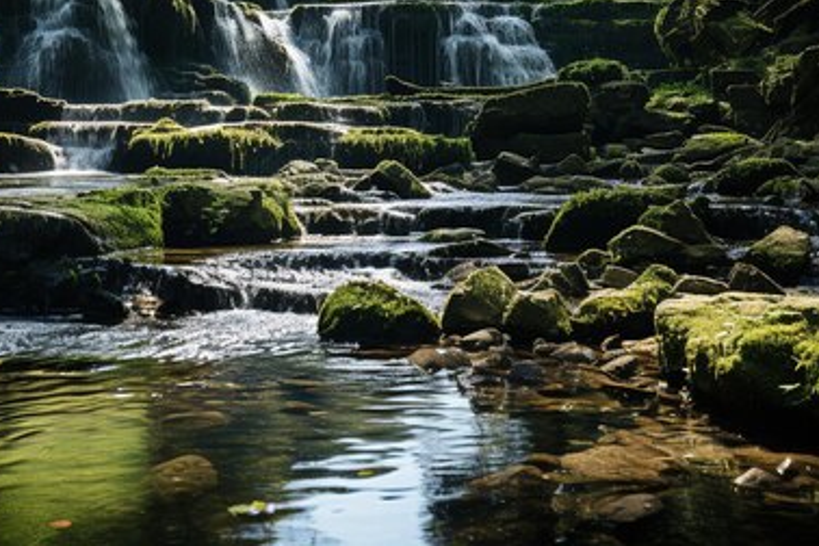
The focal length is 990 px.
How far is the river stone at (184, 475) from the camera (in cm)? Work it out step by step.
Edge pixels: (150, 479), (217, 471)
Real span ≈ 30.1 cm
Span in pixels = √((217 − 150)² + (479 − 471)²) = 67 px
Distance = focal length × real span ÷ span in pixels = 990 × 30.1 ÷ 67 = 444.8 cm
